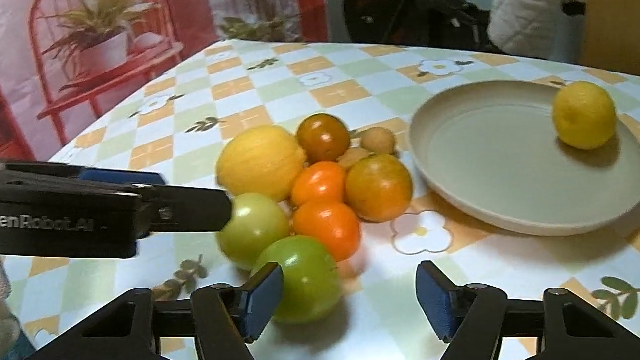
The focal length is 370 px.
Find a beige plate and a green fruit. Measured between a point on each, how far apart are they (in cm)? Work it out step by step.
Beige plate: at (484, 145), depth ≈ 28.6 cm
Green fruit: at (311, 279), depth ≈ 16.8 cm
Offset across the image ≈ 14.8 cm
Depth offset = 28.6 - 16.8 = 11.8 cm
Total distance = sqrt(offset across the image^2 + depth offset^2) = sqrt(14.8^2 + 11.8^2) = 18.9 cm
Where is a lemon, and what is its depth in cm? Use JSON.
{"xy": [584, 108], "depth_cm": 23.3}
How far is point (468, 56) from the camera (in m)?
0.457
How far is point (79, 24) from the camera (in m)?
0.698
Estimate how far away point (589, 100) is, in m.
0.232
